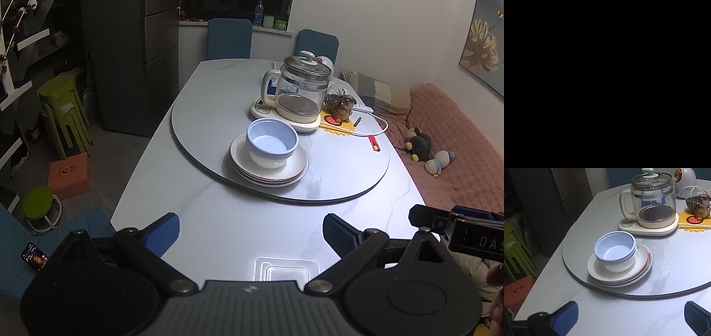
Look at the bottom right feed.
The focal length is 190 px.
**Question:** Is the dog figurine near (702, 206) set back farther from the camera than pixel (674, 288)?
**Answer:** yes

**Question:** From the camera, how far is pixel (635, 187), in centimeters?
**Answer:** approx. 63 cm

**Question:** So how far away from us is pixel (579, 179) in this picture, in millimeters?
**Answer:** approx. 1906 mm

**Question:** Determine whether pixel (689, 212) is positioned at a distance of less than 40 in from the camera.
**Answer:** yes

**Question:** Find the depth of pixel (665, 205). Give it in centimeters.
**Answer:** approx. 63 cm

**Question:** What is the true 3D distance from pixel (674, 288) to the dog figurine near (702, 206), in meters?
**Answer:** approx. 0.39 m

